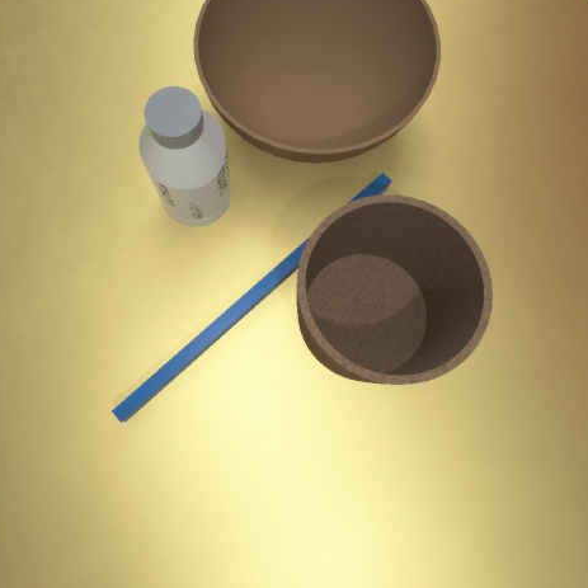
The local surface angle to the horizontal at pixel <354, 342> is 0°.
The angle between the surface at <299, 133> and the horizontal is 10°.
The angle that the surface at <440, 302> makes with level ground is 85°.
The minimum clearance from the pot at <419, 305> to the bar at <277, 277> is 6 mm.
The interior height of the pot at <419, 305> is 78 mm.
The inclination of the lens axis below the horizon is 77°.
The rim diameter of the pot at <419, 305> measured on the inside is 94 mm.
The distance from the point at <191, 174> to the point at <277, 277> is 92 mm.
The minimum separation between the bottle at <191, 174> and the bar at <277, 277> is 56 mm.
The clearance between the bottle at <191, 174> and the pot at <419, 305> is 69 mm.
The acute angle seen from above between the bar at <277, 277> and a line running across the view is 43°.
